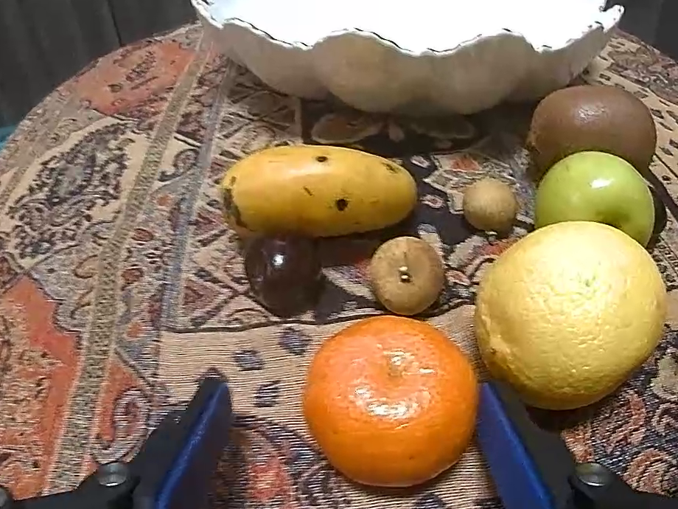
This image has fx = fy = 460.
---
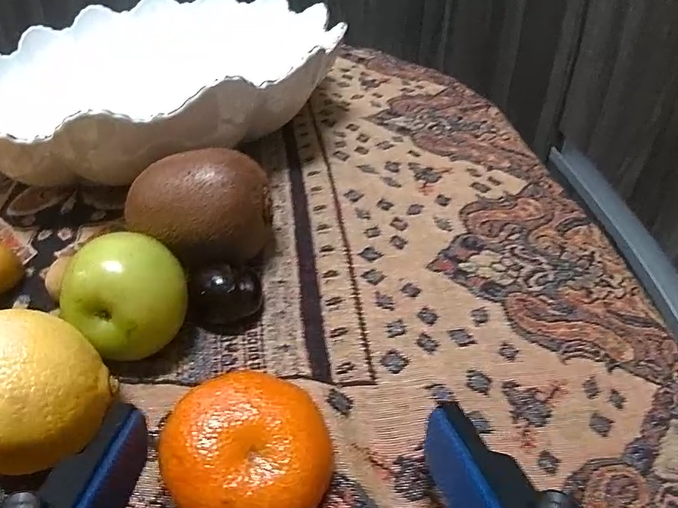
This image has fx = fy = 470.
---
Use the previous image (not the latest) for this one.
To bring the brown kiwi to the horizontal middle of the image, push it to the left.
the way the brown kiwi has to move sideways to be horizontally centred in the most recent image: right.
